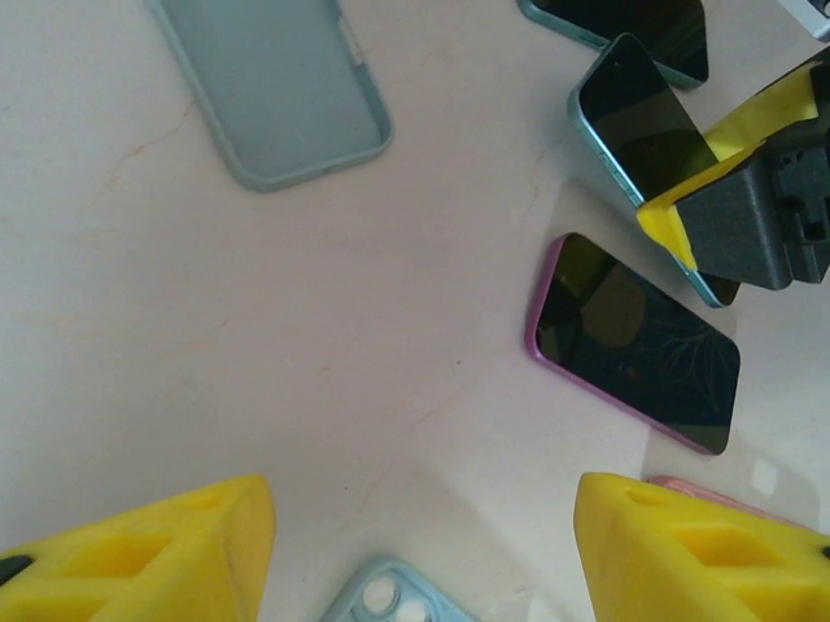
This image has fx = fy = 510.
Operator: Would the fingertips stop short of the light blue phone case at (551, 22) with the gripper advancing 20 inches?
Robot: no
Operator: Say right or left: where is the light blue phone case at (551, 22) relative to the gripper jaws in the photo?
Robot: right
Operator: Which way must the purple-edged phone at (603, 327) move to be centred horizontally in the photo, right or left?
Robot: left
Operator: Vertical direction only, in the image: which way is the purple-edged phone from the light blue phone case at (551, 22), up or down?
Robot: down
